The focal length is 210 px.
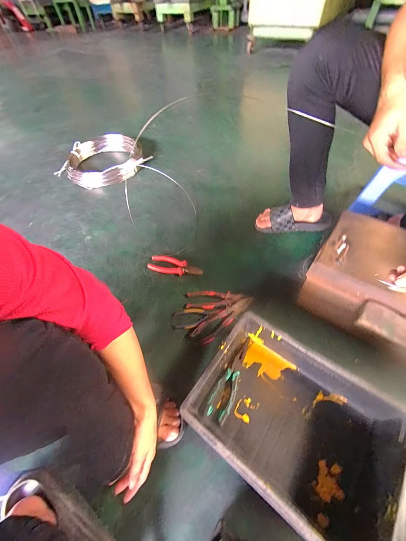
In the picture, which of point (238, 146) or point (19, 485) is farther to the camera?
point (238, 146)

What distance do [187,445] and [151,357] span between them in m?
0.204

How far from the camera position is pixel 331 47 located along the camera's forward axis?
0.429 meters

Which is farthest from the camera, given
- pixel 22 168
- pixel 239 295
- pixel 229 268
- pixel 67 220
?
pixel 22 168

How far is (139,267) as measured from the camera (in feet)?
2.393

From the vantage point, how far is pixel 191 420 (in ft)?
1.243

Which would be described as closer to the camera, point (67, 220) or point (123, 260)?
point (123, 260)

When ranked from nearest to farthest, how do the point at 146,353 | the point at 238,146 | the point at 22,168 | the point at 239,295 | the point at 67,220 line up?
the point at 146,353 → the point at 239,295 → the point at 67,220 → the point at 22,168 → the point at 238,146

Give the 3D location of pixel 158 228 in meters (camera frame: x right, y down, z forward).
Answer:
(-0.178, -0.168, 0.839)

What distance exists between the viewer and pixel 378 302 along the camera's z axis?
54.5cm

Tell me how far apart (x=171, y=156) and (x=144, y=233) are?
1.763 feet

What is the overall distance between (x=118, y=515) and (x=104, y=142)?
1445mm

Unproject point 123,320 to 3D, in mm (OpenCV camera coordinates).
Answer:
(-127, 80, 336)

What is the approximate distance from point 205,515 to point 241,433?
0.473 feet

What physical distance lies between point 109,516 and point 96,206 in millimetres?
937

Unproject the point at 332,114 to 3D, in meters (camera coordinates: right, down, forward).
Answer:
(0.326, -0.391, 0.527)

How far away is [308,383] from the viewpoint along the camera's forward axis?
0.489 metres

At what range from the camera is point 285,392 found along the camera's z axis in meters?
0.488

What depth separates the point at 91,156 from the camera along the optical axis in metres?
1.166

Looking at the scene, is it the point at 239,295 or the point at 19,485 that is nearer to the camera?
the point at 19,485

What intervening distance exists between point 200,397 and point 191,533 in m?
0.211

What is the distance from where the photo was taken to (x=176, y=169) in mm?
1050

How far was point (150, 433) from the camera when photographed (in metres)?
0.361
